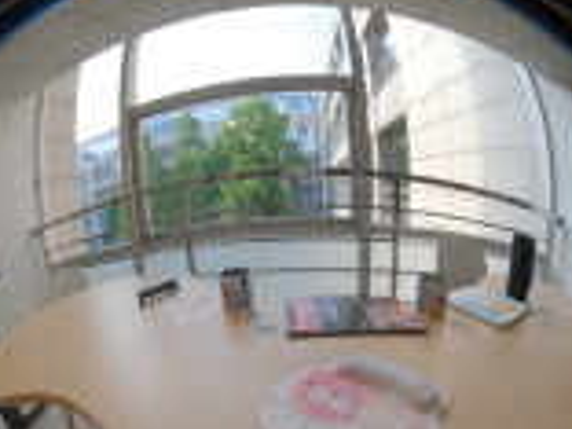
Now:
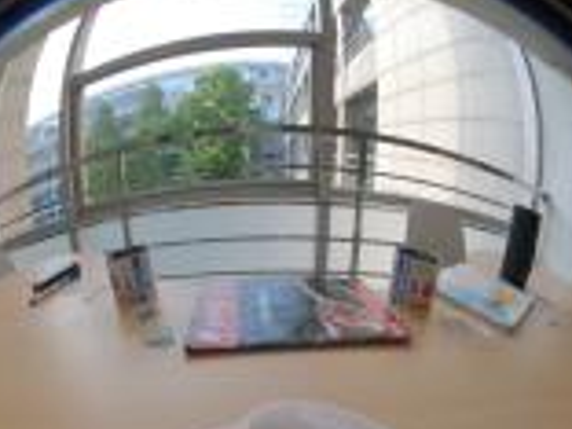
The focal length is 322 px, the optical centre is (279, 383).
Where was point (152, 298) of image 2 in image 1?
[253, 306]
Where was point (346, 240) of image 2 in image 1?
[385, 271]
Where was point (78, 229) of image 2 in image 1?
[143, 254]
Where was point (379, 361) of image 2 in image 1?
[408, 342]
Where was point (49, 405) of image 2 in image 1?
[194, 361]
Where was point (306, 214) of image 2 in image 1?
[349, 249]
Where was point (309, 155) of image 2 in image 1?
[350, 196]
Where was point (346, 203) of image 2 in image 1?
[384, 238]
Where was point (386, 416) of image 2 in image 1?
[412, 366]
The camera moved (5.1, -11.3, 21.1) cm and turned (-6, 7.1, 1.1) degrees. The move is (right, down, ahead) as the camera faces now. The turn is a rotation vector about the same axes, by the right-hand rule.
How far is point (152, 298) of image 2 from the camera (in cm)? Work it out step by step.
Match in image 1: (253, 306)
Lens distortion: too large to triangulate
Depth by eye ≈ 47.7 cm
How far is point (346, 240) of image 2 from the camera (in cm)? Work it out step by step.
Match in image 1: (385, 271)
Lens distortion: too large to triangulate
Depth by eye ≈ 166.8 cm
